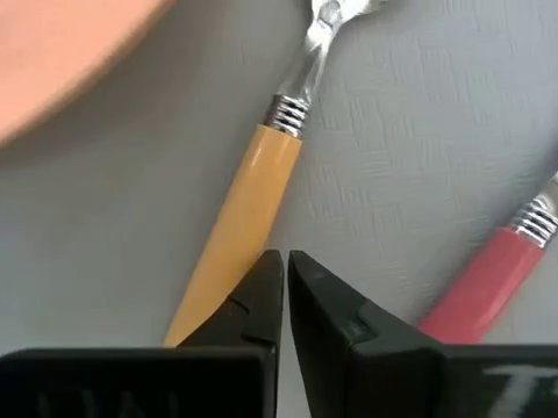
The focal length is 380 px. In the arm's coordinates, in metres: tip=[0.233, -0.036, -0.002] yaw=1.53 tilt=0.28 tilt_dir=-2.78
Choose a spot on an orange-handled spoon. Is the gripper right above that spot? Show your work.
Orange-handled spoon: pixel (234, 226)
Where the gripper would land: (293, 262)
Error right in the image ≈ -0.017 m
Error up in the image ≈ 0.012 m
Image right, in the arm's axes = (cos(yaw), sin(yaw)) = (cos(1.53), sin(1.53)) = (0.041, 0.999)
Image up, in the arm's axes = (-sin(yaw), cos(yaw)) = (-0.999, 0.041)
Move = error right × image right + error up × image up = -0.017 × (0.041, 0.999) + 0.012 × (-0.999, 0.041) = (-0.013, -0.016) m
Target = tip + move = (0.233, -0.036) + (-0.013, -0.016) = (0.220, -0.052) m
Distance to move = √((-0.013)² + (-0.016)²) = 0.021 m
Lined up (within 0.02 m)? 0.021 ≥ 0.02, so no
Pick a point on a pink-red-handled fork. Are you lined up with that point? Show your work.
Pink-red-handled fork: pixel (491, 276)
Where the gripper would land: (293, 262)
Error right in the image ≈ 0.058 m
Error up in the image ≈ -0.003 m
Image right, in the arm's axes = (cos(yaw), sin(yaw)) = (cos(1.53), sin(1.53)) = (0.041, 0.999)
Image up, in the arm's axes = (-sin(yaw), cos(yaw)) = (-0.999, 0.041)
Move = error right × image right + error up × image up = 0.058 × (0.041, 0.999) + (-0.003) × (-0.999, 0.041) = (0.005, 0.058) m
Target = tip + move = (0.233, -0.036) + (0.005, 0.058) = (0.238, 0.022) m
Distance to move = √(0.005² + 0.058²) = 0.058 m
Lined up (within 0.02 m)? 0.058 ≥ 0.02, so no
